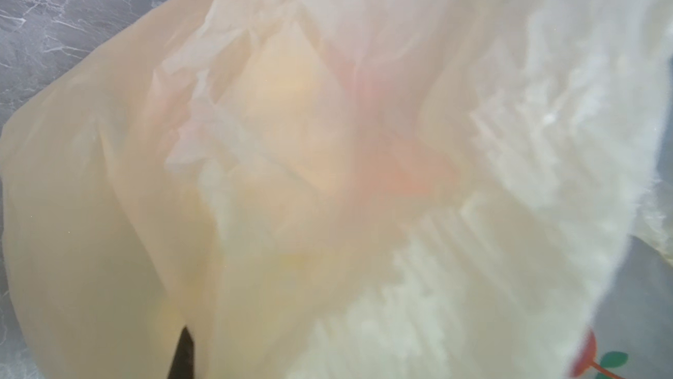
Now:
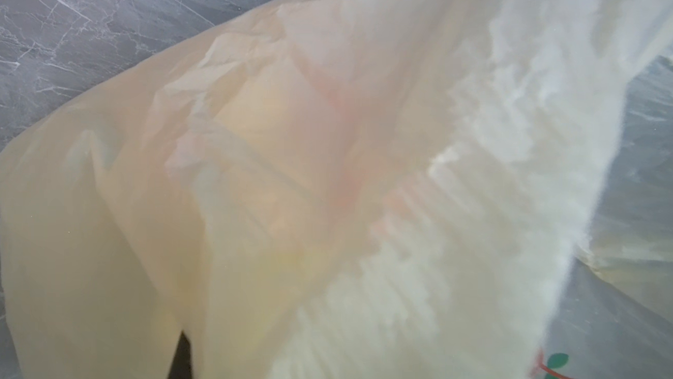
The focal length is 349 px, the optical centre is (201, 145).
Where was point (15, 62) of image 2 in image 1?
[20, 19]
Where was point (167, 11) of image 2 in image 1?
out of view
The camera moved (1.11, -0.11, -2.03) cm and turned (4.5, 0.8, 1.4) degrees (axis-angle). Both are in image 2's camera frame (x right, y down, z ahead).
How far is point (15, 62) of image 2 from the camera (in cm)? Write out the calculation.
Same point in image 1: (20, 19)
Lens distortion: small, but non-square pixels can throw off triangulation
Depth ≈ 28.6 cm
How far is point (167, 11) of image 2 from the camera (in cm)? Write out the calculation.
Same point in image 1: out of view, so can't triangulate
Depth ≈ 32.4 cm
